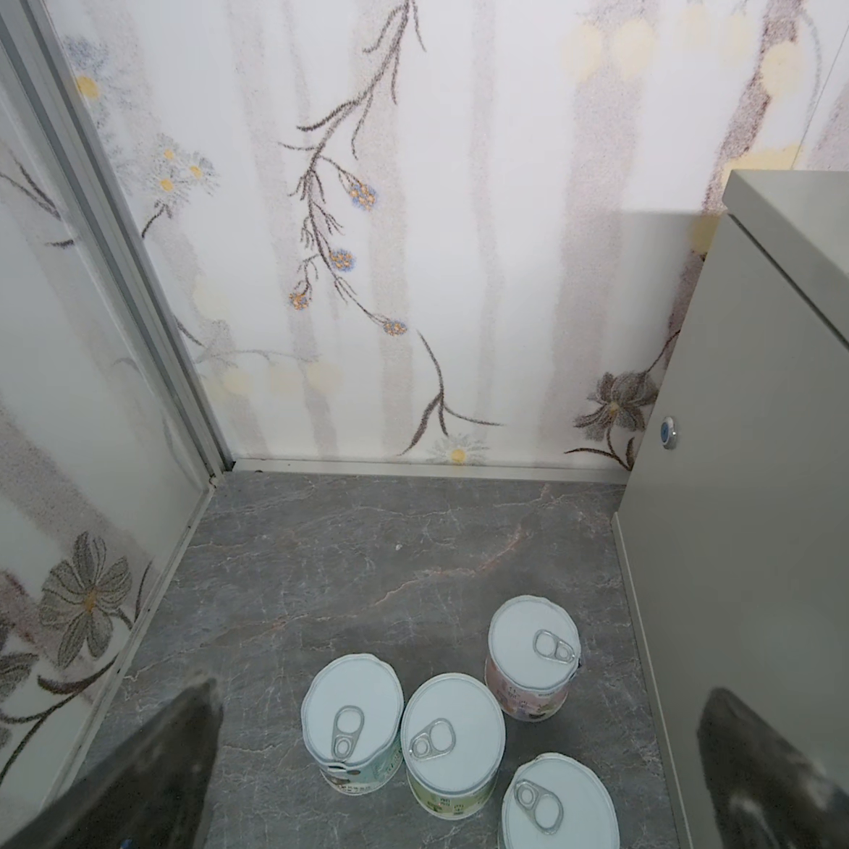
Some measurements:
The approach-axis offset between the TCP and the short pink can is 220 mm.
The side of the gripper that the short pink can is on is the right.
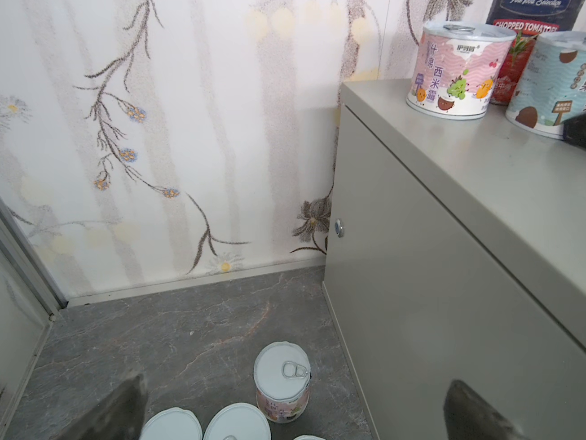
The approach-axis offset between the TCP and the teal coconut can located at column 581, row 70 is 179 mm.
The side of the gripper that the teal coconut can located at column 581, row 70 is on is the right.
